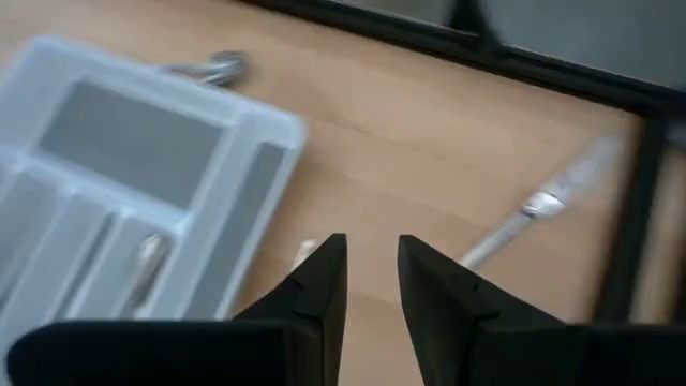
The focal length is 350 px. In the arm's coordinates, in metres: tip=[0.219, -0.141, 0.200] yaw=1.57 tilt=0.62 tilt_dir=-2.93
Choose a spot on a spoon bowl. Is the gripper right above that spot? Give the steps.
Spoon bowl: pixel (220, 67)
Where the gripper would land: (388, 270)
Error right in the image ≈ -0.166 m
Error up in the image ≈ 0.204 m
Image right, in the arm's axes = (cos(yaw), sin(yaw)) = (cos(1.57), sin(1.57)) = (0.001, 1.000)
Image up, in the arm's axes = (-sin(yaw), cos(yaw)) = (-1.000, 0.001)
Move = error right * image right + error up * image up = -0.166 * (0.001, 1.000) + 0.204 * (-1.000, 0.001) = (-0.204, -0.166) m
Target = tip + move = (0.219, -0.141) + (-0.204, -0.166) = (0.015, -0.307) m
Length of the move = sqrt((-0.204)^2 + (-0.166)^2) = 0.263 m
Lined up (within 0.02 m)? 0.263 >= 0.02, so no
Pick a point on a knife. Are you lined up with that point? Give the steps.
Knife: pixel (557, 198)
Where the gripper would land: (388, 270)
Error right in the image ≈ 0.153 m
Error up in the image ≈ 0.063 m
Image right, in the arm's axes = (cos(yaw), sin(yaw)) = (cos(1.57), sin(1.57)) = (0.001, 1.000)
Image up, in the arm's axes = (-sin(yaw), cos(yaw)) = (-1.000, 0.001)
Move = error right * image right + error up * image up = 0.153 * (0.001, 1.000) + 0.063 * (-1.000, 0.001) = (-0.063, 0.153) m
Target = tip + move = (0.219, -0.141) + (-0.063, 0.153) = (0.156, 0.012) m
Length of the move = sqrt((-0.063)^2 + 0.153^2) = 0.165 m
Lined up (within 0.02 m)? 0.165 >= 0.02, so no
